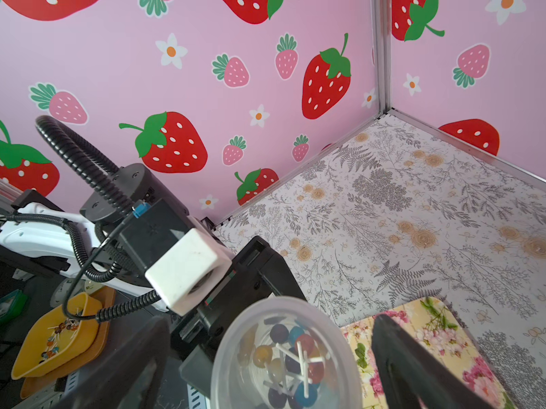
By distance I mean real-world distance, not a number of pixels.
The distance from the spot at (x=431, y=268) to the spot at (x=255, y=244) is 45.0 centimetres.
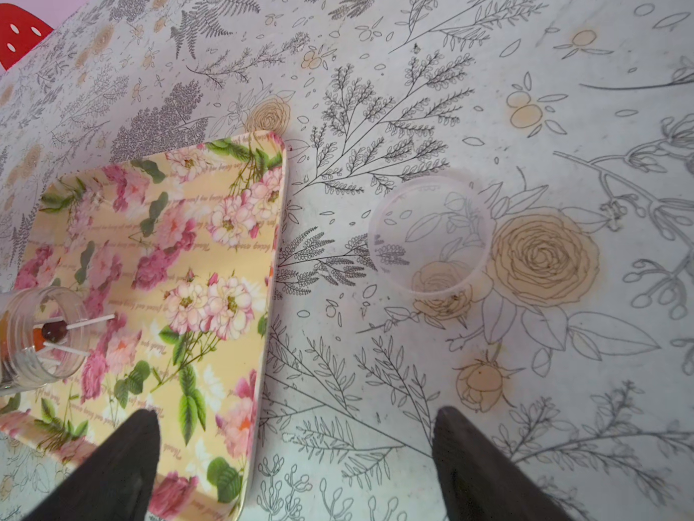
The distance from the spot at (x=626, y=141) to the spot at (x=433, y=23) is 11.8 centimetres.
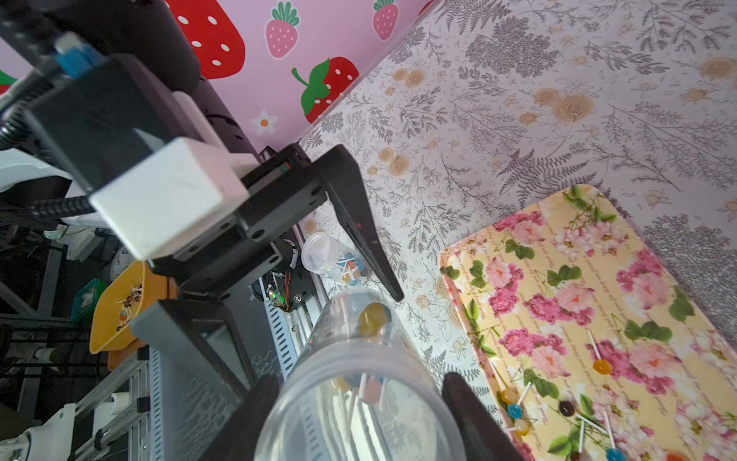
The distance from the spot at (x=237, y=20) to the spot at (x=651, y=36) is 66.2 centimetres.
